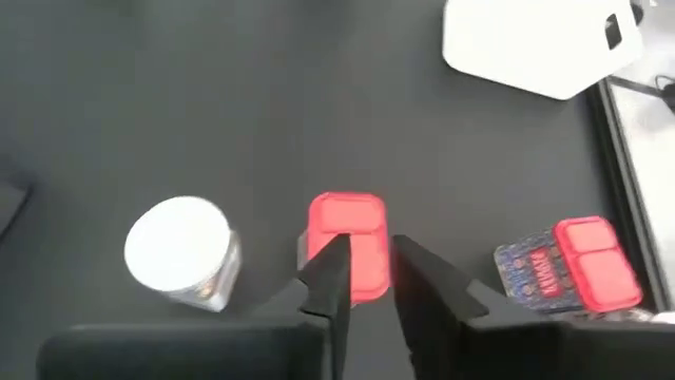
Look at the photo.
Q1. Which would be closer to the fingertips, the white-lidded jar or the pink lid located at (601, 270)?
A1. The white-lidded jar is the closer one.

